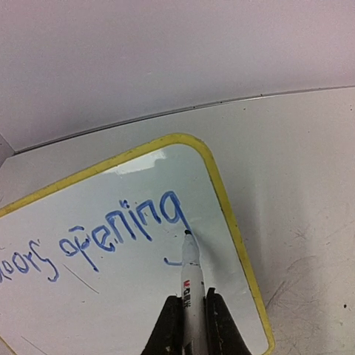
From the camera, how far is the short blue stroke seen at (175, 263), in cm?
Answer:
The depth is 15.9 cm.
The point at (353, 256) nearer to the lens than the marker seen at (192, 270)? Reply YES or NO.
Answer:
NO
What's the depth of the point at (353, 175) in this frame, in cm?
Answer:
Its depth is about 29.5 cm.
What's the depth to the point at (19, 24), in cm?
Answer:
It's about 45.6 cm away.
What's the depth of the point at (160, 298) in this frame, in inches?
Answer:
I'd say 6.6 in.
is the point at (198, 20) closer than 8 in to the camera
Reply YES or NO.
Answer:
NO
